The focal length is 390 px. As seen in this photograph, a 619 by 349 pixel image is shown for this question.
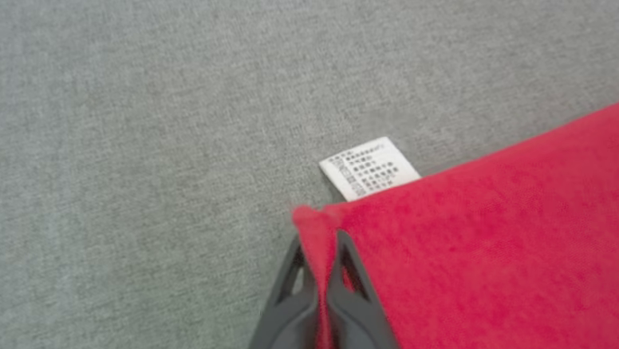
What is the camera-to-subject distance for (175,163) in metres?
0.134

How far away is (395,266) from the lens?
0.368 ft

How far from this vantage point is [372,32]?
16.2cm

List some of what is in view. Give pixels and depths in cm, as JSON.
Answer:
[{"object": "white care label", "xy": [368, 167], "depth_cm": 13.1}]

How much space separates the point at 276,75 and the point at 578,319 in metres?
0.129

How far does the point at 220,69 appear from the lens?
0.153 m

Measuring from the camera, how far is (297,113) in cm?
14.4

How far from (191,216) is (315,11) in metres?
0.100

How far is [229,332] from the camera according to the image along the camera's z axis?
0.363 feet

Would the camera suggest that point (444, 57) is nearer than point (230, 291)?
No

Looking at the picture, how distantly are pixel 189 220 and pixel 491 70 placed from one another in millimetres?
126

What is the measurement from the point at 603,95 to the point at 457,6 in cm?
6.8

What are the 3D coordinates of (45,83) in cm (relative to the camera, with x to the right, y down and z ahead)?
(-10.1, -3.5, 15.1)

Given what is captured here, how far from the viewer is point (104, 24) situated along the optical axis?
0.165 meters

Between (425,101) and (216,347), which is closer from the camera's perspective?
(216,347)

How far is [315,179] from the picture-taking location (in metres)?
0.132

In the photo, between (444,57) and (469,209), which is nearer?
(469,209)

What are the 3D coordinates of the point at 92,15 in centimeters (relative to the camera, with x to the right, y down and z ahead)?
(-9.1, -6.6, 16.8)
